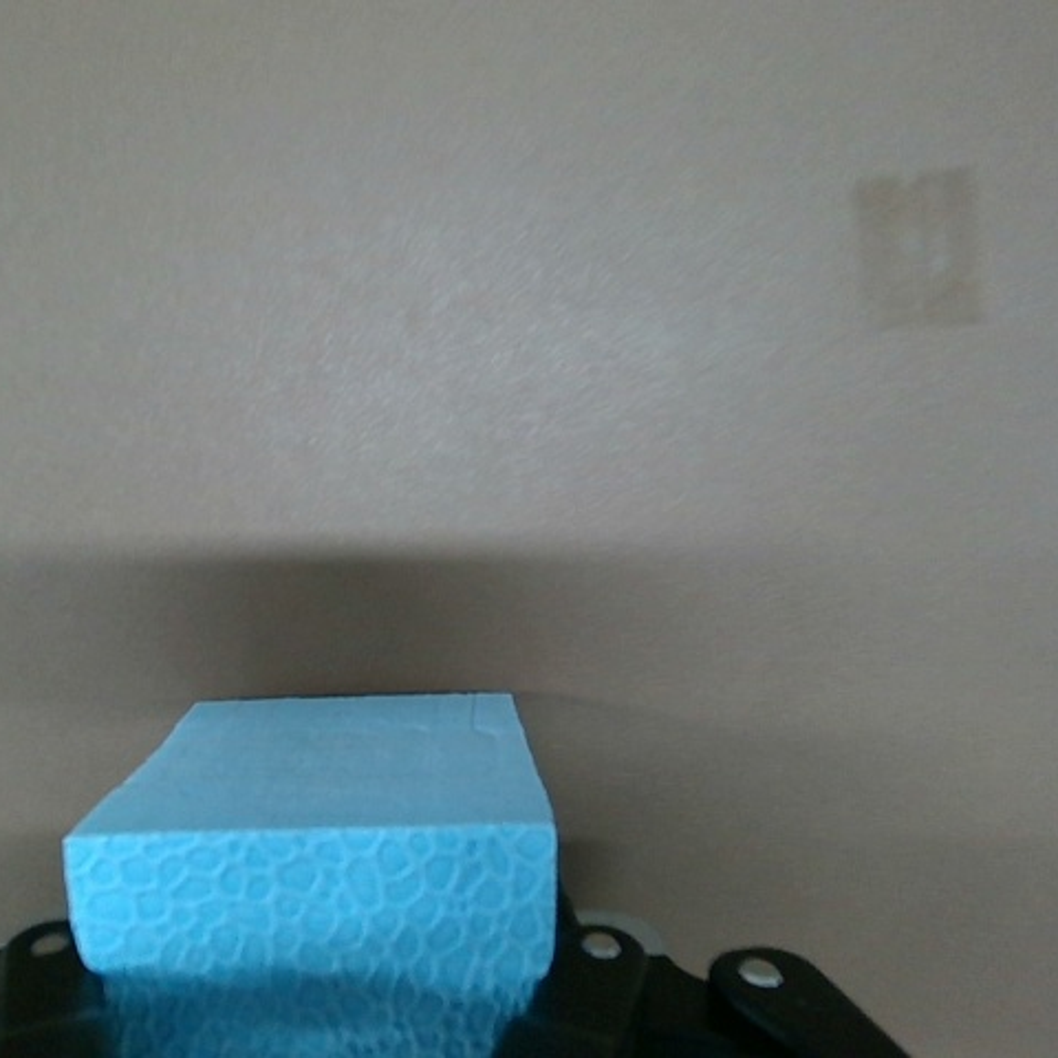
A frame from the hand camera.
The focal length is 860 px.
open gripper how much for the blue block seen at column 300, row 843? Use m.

0.060 m.

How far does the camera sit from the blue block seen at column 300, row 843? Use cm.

10.6 cm.

